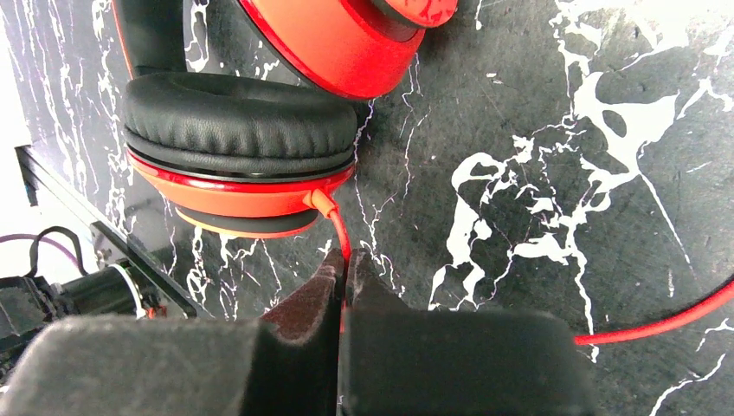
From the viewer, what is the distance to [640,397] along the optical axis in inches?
5.37

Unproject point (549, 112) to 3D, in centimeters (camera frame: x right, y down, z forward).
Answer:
(6.2, -3.4, 12.7)

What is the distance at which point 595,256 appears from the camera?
132 mm

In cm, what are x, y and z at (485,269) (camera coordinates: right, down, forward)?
(5.0, 2.4, 15.8)

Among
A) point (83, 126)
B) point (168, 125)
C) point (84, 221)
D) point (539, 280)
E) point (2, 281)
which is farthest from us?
point (84, 221)

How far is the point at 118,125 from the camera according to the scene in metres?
0.324

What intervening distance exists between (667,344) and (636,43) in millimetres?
99

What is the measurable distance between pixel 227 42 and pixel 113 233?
1.014ft

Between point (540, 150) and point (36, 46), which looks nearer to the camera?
point (540, 150)

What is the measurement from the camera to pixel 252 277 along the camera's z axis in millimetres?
267

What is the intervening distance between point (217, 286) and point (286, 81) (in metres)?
0.184

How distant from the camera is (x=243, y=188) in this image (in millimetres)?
124

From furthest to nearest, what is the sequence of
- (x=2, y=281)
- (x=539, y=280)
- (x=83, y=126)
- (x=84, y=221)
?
(x=84, y=221) → (x=83, y=126) → (x=2, y=281) → (x=539, y=280)

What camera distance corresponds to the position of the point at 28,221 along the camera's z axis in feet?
1.830

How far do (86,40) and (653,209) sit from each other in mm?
407

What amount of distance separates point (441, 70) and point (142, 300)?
0.375 metres

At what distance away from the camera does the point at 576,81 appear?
12.0 cm

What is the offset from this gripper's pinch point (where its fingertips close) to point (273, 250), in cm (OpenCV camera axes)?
(-5.3, 0.8, 9.4)

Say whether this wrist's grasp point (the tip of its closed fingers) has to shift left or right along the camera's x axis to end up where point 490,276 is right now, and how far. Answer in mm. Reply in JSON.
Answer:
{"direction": "right", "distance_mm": 59}

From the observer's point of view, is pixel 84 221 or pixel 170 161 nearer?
pixel 170 161

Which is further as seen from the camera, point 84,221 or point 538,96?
point 84,221

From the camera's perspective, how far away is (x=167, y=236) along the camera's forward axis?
1.077ft

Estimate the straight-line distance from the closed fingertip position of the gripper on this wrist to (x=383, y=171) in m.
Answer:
0.047

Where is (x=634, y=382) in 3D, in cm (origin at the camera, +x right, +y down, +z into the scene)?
(9.8, 6.3, 13.6)

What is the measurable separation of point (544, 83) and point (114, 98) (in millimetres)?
334

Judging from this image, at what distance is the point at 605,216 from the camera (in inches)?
4.96

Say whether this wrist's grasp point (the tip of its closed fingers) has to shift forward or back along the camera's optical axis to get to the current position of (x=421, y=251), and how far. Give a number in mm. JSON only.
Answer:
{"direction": "forward", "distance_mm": 25}
